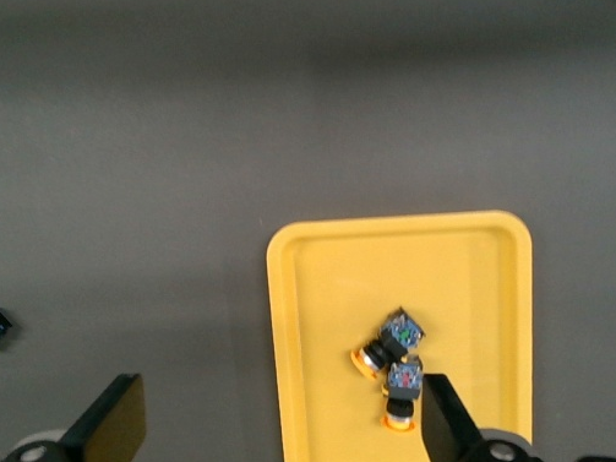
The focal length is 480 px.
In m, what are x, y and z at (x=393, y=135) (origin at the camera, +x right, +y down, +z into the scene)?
(0.088, -0.099, 0.489)

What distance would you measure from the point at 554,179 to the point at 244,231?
328 millimetres

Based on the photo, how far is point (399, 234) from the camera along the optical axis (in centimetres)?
50.1

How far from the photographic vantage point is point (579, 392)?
1.708 ft

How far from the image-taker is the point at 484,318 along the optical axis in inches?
20.19

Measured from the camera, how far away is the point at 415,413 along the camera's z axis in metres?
0.535

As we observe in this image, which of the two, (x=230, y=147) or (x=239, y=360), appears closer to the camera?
(x=230, y=147)

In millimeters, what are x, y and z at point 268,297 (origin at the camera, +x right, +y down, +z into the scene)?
(-43, 73, 526)

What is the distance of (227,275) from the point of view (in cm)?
52.5

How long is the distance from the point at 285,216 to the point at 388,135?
13.7 cm

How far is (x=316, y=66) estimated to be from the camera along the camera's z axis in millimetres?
483

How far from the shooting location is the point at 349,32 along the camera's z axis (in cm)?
47.6

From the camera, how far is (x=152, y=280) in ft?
1.745

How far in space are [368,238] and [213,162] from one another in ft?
0.602

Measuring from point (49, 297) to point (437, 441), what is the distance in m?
0.533

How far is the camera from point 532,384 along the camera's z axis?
20.59 inches

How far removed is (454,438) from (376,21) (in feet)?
1.458

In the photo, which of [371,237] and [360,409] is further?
[360,409]

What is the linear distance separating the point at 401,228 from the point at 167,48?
30.6 cm

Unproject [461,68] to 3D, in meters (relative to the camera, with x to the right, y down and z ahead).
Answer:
(0.154, -0.164, 0.475)
